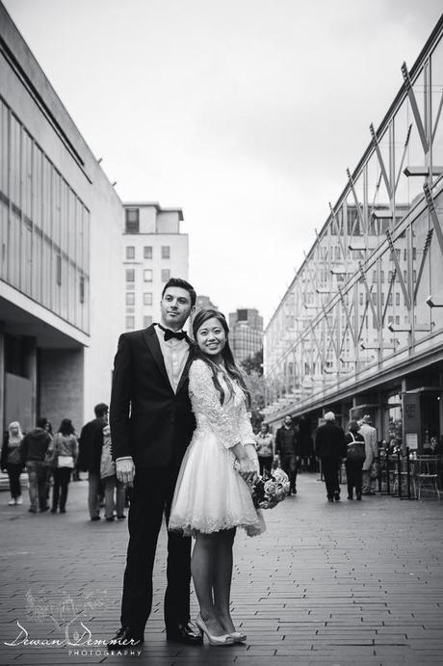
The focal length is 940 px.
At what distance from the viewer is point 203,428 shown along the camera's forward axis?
210 inches

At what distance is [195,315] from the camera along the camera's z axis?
18.4 ft

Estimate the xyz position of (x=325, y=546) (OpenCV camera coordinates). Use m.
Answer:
(1.16, 2.36, 10.41)

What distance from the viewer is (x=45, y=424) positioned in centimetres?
1855

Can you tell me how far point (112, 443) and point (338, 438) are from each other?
14.4 metres

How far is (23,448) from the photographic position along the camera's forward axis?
17.8 m

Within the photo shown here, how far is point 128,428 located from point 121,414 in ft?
0.30

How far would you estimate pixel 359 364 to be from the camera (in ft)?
112

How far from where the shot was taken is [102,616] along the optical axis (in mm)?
6105

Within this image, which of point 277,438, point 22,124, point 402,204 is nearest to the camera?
point 277,438

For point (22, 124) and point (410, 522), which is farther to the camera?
point (22, 124)

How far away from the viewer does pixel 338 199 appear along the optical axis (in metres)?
40.4

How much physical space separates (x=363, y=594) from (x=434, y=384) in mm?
19264

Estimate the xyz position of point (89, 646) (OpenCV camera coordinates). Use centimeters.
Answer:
(-72, 171, 513)

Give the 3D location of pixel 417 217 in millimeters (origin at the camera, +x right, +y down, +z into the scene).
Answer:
(5252, -3097, 25203)

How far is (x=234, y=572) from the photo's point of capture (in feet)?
27.7

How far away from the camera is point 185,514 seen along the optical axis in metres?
5.19

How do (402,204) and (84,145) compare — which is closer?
(402,204)

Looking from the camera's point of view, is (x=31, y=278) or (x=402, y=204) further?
(x=31, y=278)

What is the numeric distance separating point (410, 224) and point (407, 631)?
21.5m

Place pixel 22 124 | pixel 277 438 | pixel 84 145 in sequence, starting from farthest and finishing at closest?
pixel 84 145, pixel 22 124, pixel 277 438

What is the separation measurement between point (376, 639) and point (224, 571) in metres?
0.92

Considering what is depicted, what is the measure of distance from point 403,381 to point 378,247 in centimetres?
546
